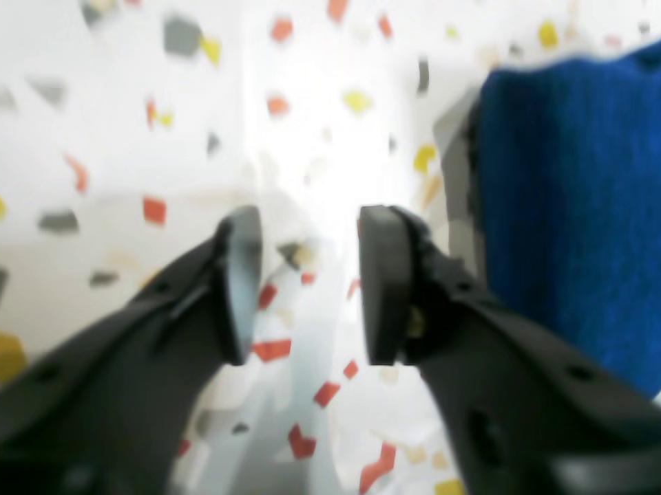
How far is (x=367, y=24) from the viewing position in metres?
0.14

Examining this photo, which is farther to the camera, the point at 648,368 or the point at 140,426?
the point at 648,368

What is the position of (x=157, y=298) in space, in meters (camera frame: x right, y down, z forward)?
(-0.037, 0.011, 0.077)

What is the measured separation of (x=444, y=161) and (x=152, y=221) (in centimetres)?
11.2

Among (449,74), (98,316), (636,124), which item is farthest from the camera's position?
(449,74)

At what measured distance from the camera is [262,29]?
127 millimetres

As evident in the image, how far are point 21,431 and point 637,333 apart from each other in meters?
0.17

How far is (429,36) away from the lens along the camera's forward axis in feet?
0.49

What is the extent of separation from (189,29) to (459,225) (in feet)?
0.40

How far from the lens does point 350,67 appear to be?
0.14 meters

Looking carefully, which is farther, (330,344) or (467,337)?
(330,344)

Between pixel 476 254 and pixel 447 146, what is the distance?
4.6 cm

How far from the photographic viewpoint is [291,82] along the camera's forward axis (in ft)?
0.43

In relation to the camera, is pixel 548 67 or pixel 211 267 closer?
pixel 211 267

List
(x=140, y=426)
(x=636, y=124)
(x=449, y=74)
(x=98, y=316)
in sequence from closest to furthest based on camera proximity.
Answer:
1. (x=140, y=426)
2. (x=98, y=316)
3. (x=636, y=124)
4. (x=449, y=74)

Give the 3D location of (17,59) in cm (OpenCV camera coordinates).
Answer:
(-8.9, -5.4, 10.3)

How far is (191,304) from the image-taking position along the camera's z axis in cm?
8.0

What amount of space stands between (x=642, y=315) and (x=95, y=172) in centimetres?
18.8

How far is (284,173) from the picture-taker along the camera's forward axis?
0.13 m

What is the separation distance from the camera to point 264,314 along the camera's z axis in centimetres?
12.9

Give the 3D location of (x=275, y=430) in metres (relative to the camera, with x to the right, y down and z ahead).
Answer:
(-0.019, 0.065, 0.131)

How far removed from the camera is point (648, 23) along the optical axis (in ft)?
0.63

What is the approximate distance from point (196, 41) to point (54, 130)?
5.1 cm
